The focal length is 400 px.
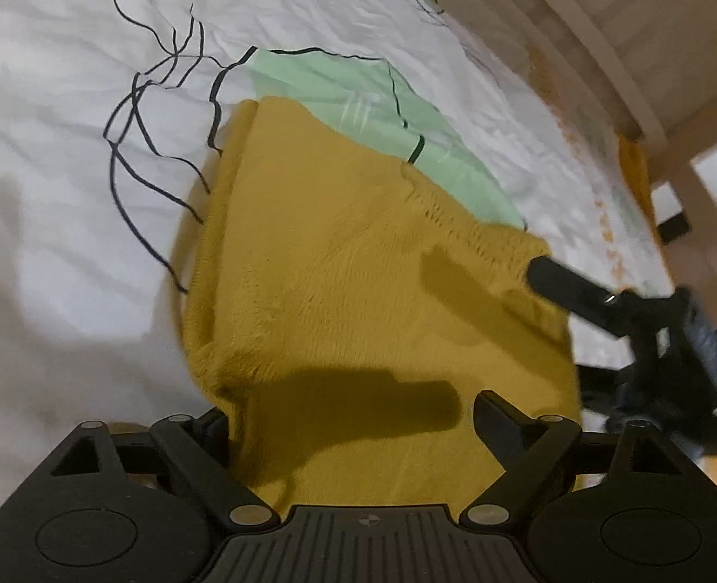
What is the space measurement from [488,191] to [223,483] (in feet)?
0.849

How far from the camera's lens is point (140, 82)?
151 mm

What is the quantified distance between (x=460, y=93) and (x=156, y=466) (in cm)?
42.0

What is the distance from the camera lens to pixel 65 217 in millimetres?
107

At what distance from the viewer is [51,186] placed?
0.349 feet

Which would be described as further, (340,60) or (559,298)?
(340,60)

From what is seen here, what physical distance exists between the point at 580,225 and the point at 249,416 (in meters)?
0.455

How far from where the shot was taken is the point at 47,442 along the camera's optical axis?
0.079m

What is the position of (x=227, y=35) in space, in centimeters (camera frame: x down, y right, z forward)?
(-16.9, -8.7, 21.5)

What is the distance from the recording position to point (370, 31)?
340 millimetres

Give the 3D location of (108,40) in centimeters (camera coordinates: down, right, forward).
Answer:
(-13.4, -13.3, 15.0)

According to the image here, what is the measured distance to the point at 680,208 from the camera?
88.0 cm

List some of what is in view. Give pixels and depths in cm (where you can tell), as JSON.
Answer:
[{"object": "mustard-yellow knitted garment", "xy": [367, 290]}, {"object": "white duvet cover", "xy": [38, 171], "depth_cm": 10.4}]

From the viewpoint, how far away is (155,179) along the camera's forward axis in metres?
0.138

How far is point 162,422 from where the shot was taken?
0.086 meters

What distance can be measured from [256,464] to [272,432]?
1.3 cm

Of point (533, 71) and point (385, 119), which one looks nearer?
point (385, 119)

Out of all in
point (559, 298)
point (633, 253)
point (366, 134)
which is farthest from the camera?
point (633, 253)
